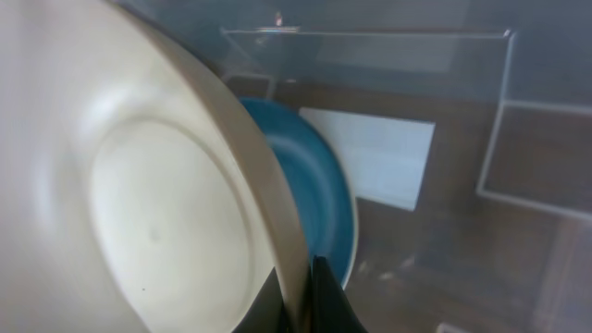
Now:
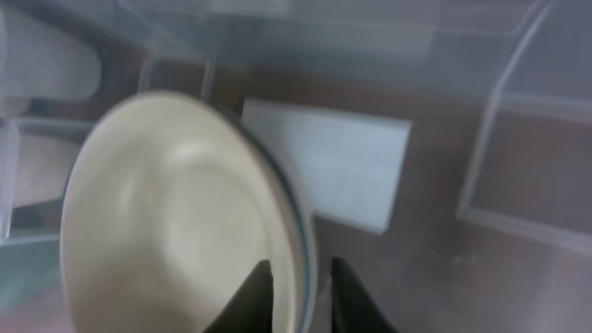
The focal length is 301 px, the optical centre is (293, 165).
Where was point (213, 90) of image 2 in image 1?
[274, 98]
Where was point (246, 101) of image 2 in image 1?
[302, 108]
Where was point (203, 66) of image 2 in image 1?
[267, 80]
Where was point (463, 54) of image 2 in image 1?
[479, 68]
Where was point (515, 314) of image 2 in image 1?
[526, 278]
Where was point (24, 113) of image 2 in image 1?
hidden
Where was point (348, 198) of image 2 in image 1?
[384, 182]
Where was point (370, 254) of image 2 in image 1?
[402, 229]
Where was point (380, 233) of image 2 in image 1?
[412, 210]
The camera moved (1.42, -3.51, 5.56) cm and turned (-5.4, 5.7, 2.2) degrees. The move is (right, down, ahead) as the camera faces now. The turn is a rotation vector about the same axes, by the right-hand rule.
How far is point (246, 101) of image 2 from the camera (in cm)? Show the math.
In image 1: (302, 108)
Lens distortion: small
With the camera's turn undone = (302, 108) rotated by (5.4, -5.7, -2.2) degrees = (269, 78)
Shift in x = 269 - 246 = 23 px
Pixels from centre = 269 - 293 = -24 px
Depth = (focal length * move right - pixels from centre * move ahead) / shift = (301 * 1.42 - (-24) * 5.56) / 23 = (427.42 - (-133.44)) / 23 = 560.86 / 23 = 24.4 cm
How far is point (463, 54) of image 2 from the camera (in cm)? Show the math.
In image 1: (479, 68)
Lens distortion: small
With the camera's turn undone = (479, 68) rotated by (5.4, -5.7, -2.2) degrees = (441, 35)
Shift in x = 441 - 463 = -22 px
Pixels from centre = 441 - 293 = 148 px
Depth = (focal length * move right - pixels from centre * move ahead) / shift = (301 * 1.42 - 148 * 5.56) / (-22) = (427.42 - 822.88) / (-22) = -395.46 / (-22) = 18.0 cm
